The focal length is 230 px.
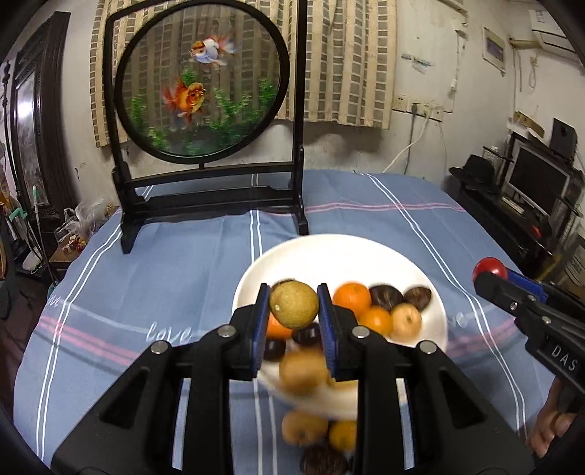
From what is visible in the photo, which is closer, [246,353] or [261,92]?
[246,353]

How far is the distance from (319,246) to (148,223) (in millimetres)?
356

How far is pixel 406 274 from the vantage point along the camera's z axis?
0.285 metres

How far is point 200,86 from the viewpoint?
0.279 metres

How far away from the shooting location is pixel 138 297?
25.5 cm

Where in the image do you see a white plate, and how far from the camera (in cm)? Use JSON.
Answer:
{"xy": [329, 256], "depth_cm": 32.3}

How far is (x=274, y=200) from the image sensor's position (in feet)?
1.365

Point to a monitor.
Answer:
(538, 183)

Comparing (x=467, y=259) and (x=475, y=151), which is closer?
(x=467, y=259)

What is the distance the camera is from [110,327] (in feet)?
0.664

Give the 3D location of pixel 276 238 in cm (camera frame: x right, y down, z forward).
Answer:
(-2.6, 1.2, 37.9)

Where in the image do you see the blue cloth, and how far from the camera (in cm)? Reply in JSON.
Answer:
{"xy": [146, 292], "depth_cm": 26.4}

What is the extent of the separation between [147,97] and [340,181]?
461 mm

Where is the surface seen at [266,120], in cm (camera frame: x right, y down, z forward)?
(-4.2, -18.1, 33.5)

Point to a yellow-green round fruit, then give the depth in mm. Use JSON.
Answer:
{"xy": [293, 305], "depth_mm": 102}

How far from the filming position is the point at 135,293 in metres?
0.259

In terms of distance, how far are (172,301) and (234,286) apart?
89mm

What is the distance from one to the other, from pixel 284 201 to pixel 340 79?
69.0cm

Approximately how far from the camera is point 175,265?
312mm

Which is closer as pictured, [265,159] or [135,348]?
[135,348]

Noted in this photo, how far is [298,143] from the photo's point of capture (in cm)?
36.1

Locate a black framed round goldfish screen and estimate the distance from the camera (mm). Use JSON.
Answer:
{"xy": [201, 84], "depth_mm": 278}
